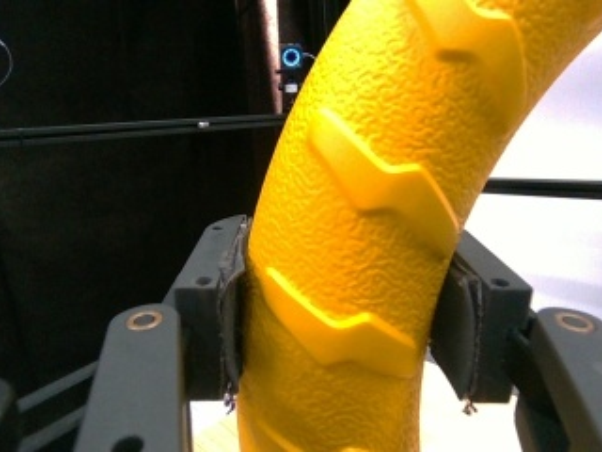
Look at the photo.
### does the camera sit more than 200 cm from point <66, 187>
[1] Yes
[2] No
2

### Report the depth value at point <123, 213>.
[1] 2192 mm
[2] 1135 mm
2

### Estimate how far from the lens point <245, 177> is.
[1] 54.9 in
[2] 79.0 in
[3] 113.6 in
1

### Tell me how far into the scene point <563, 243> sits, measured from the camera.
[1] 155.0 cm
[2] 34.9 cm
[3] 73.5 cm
1

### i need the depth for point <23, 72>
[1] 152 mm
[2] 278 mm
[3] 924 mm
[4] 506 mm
3

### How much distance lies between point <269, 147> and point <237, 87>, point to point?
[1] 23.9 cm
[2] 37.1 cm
1

